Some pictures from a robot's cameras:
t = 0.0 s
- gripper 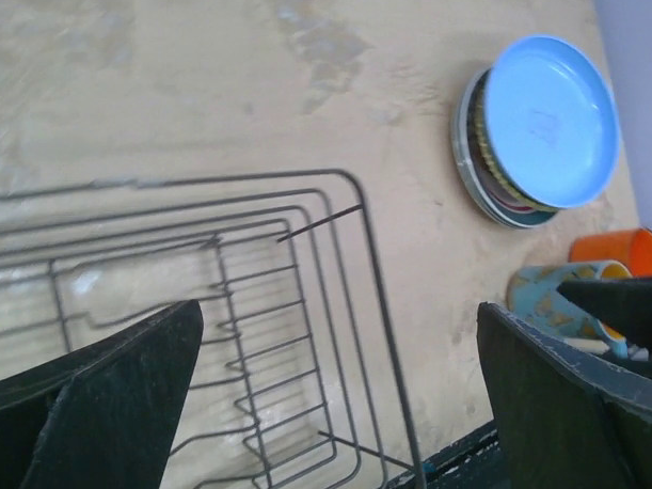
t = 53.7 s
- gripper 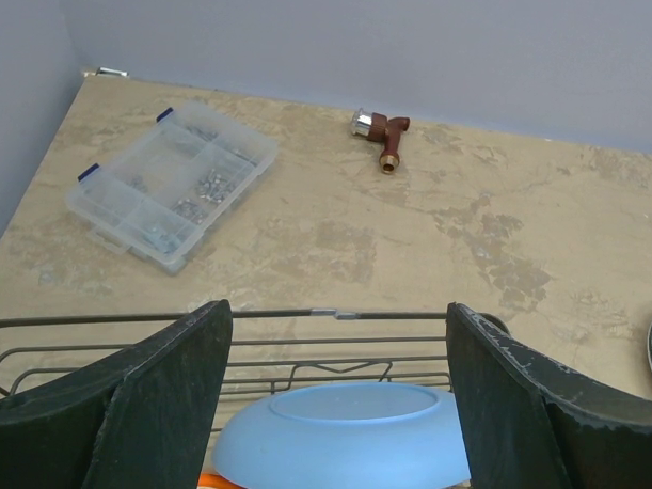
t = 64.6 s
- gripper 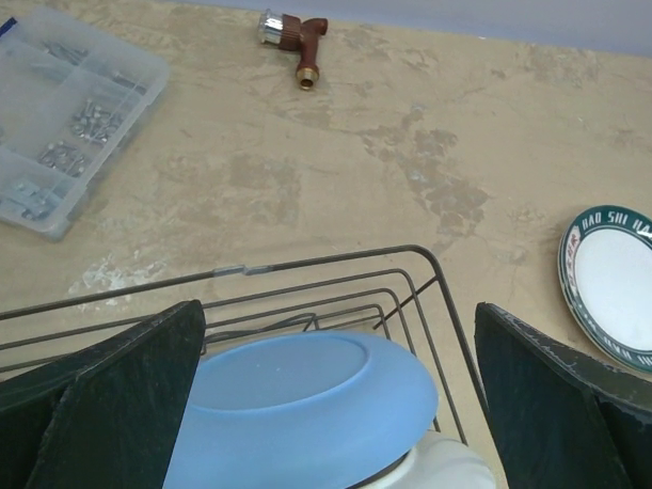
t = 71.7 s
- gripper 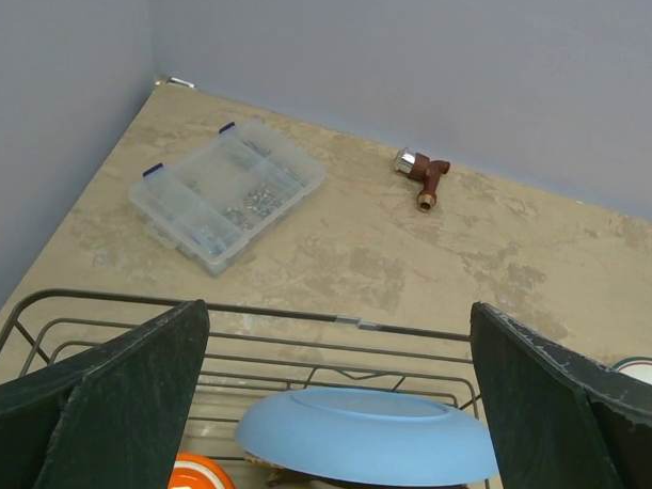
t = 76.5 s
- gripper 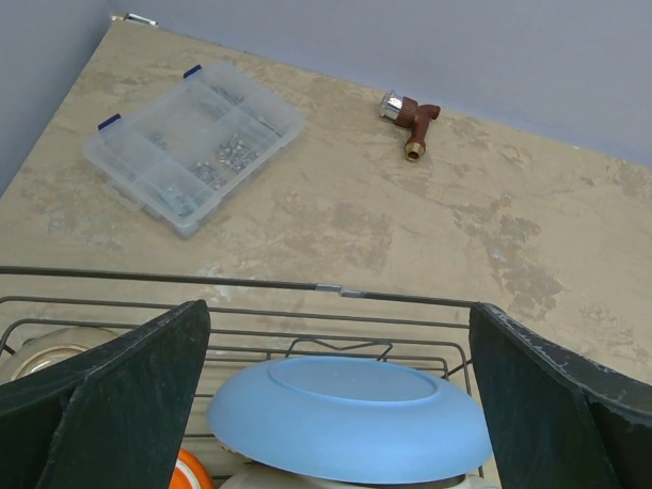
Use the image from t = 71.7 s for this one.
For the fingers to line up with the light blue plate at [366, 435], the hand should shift 1.1 centimeters right.
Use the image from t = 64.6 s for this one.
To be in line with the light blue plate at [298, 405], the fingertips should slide 2.5 centimeters left.
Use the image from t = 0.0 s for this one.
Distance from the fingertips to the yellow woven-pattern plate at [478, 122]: 39.9 centimeters.
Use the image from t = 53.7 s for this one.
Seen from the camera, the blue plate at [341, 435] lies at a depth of 25.7 centimeters.
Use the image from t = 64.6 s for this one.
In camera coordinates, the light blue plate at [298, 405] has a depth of 24.0 centimeters.
